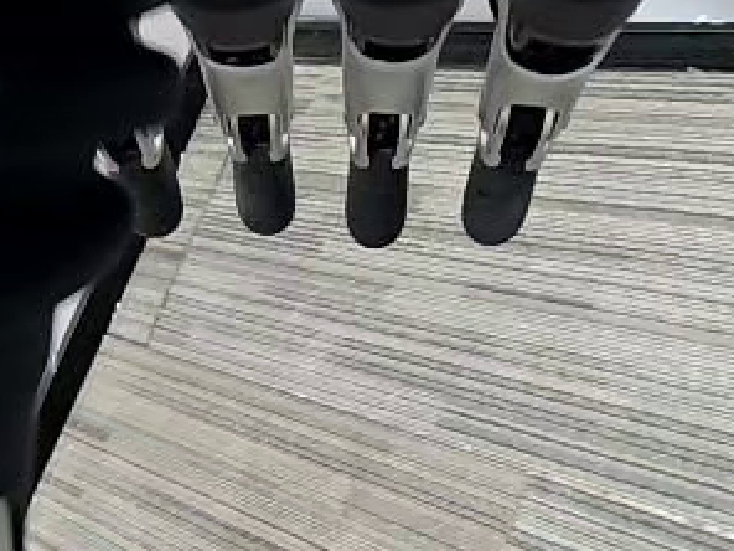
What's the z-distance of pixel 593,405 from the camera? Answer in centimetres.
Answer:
63.7 centimetres
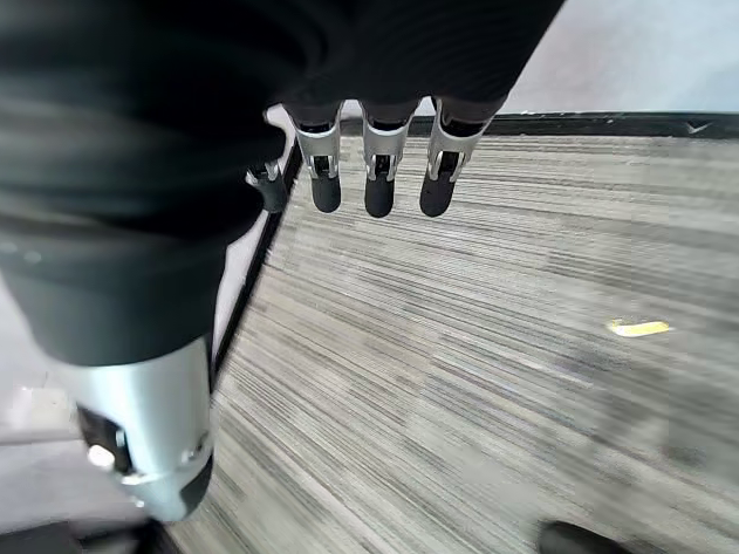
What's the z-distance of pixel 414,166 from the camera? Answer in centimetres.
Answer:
77.9 centimetres
